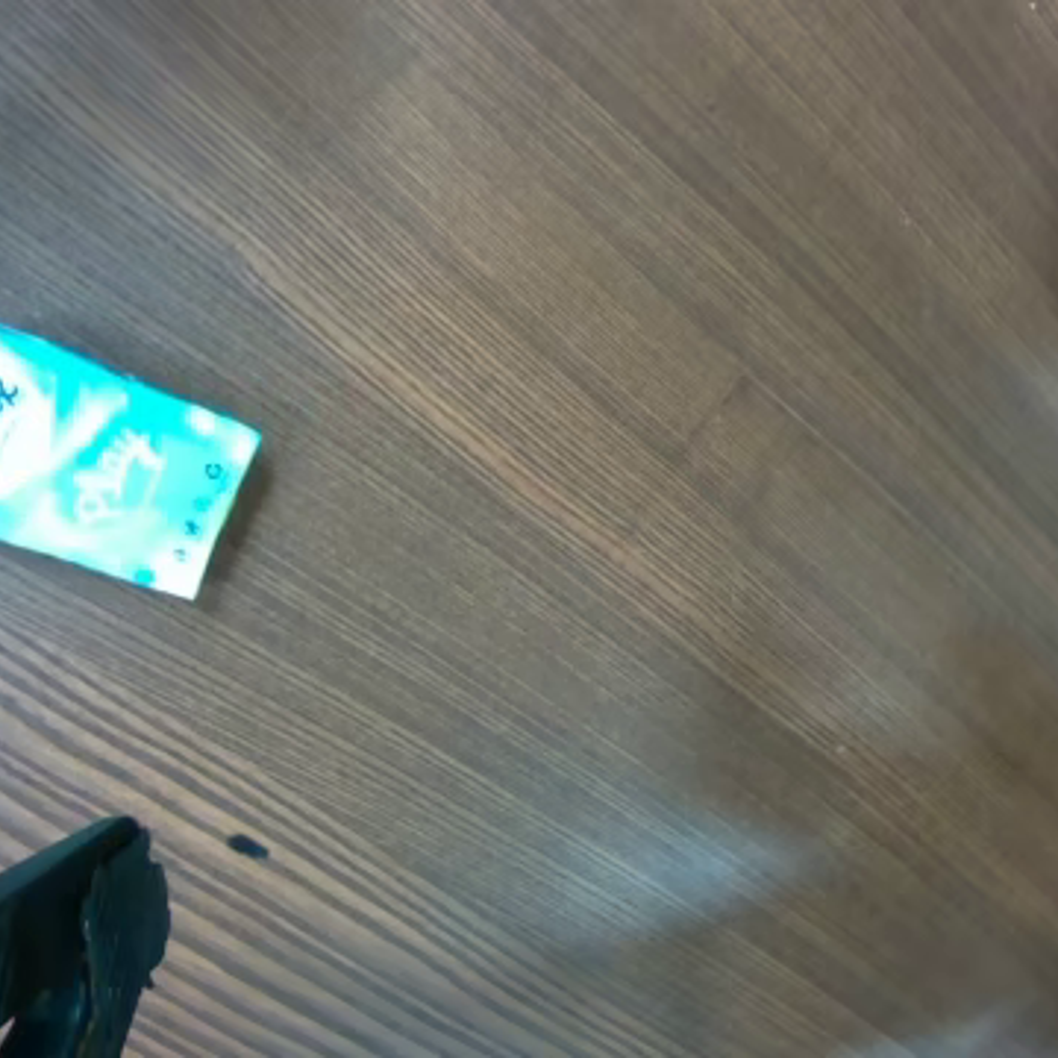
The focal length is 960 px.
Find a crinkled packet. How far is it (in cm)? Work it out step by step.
Pixel: (80, 468)
Edge pixels: (47, 551), (120, 378)
Size in pixels = sqrt((120 - 47)^2 + (551 - 378)^2) = 188 px
Actual size: about 5.0 cm
Depth = focal length * actual size / size in pixels = 960 * 5.0 / 188 = 25.5 cm
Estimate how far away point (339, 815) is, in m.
0.312
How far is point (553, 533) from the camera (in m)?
0.345
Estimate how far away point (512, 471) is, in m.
0.338
